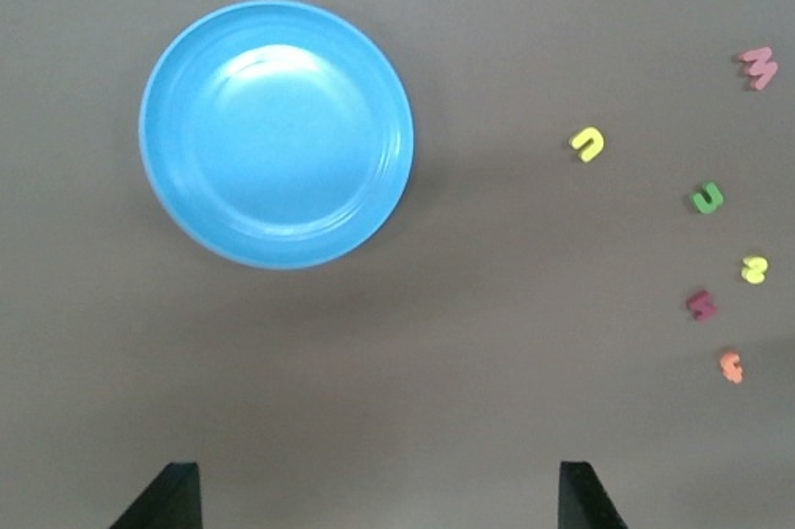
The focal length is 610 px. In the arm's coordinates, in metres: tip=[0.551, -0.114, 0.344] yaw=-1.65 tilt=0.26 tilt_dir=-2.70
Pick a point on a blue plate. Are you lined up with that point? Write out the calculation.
Blue plate: pixel (277, 137)
Spot straight below the gripper: (348, 192)
Offset right in the image ≈ -0.052 m
Offset up in the image ≈ 0.046 m
Image right, in the arm's axes = (cos(yaw), sin(yaw)) = (cos(-1.65), sin(-1.65)) = (-0.079, -0.997)
Image up, in the arm's axes = (-sin(yaw), cos(yaw)) = (0.997, -0.079)
Move = offset right × image right + offset up × image up = -0.052 × (-0.079, -0.997) + 0.046 × (0.997, -0.079) = (0.050, 0.048) m
New position = tip + move = (0.551, -0.114) + (0.050, 0.048) = (0.601, -0.066) m
Distance to move = √(0.050² + 0.048²) = 0.069 m
Lined up (within 0.02 m)? 0.069 ≥ 0.02, so no
